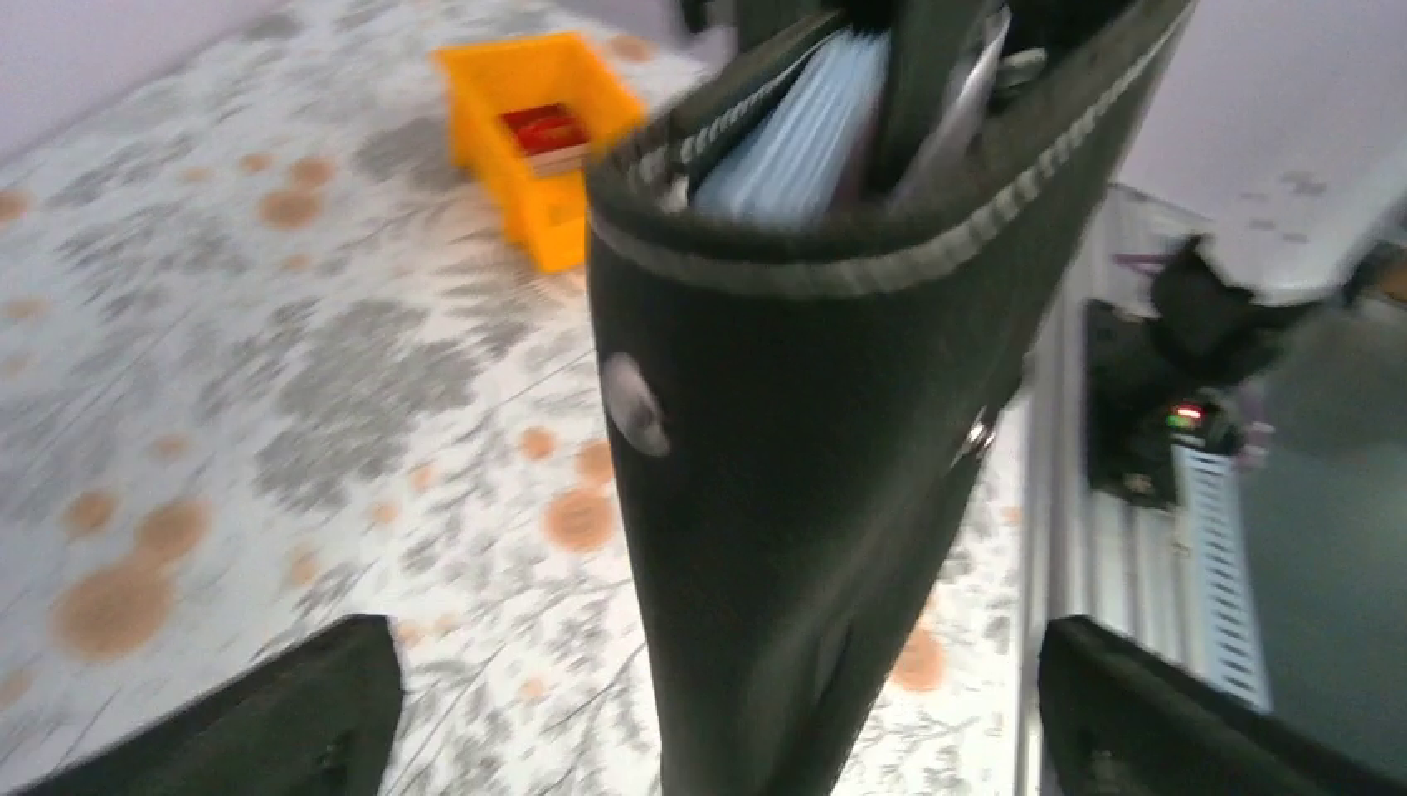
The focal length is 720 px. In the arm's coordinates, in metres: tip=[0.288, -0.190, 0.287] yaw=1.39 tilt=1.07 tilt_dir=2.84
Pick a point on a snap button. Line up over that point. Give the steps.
Snap button: at (632, 407)
Going straight down, the gripper lands at: (720, 655)
Offset right in the image ~ -0.017 m
Offset up in the image ~ 0.005 m
Image right, in the arm's axes = (cos(yaw), sin(yaw)) = (cos(1.39), sin(1.39)) = (0.180, 0.984)
Image up, in the arm's axes = (-sin(yaw), cos(yaw)) = (-0.984, 0.180)
Move = offset right * image right + offset up * image up = -0.017 * (0.180, 0.984) + 0.005 * (-0.984, 0.180) = (-0.008, -0.016) m
New position = tip + move = (0.288, -0.190) + (-0.008, -0.016) = (0.280, -0.206) m
Distance to move = sqrt((-0.008)**2 + (-0.016)**2) = 0.018 m
Lined up before moving (within 0.02 m)? 0.018 < 0.02, so yes
